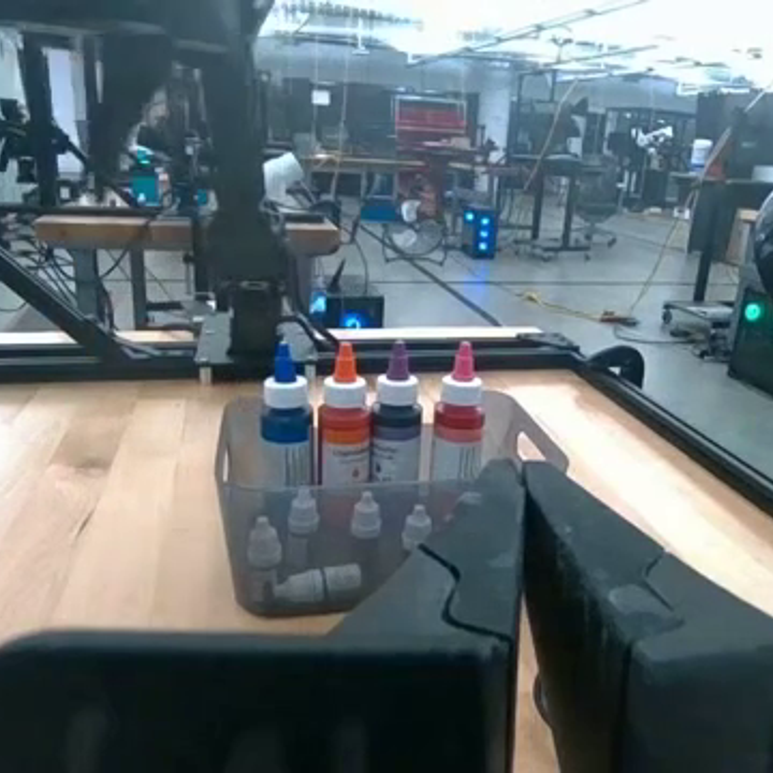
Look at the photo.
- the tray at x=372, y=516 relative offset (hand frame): left: 2.0 inches, down: 5.7 inches, forward: 9.2 inches
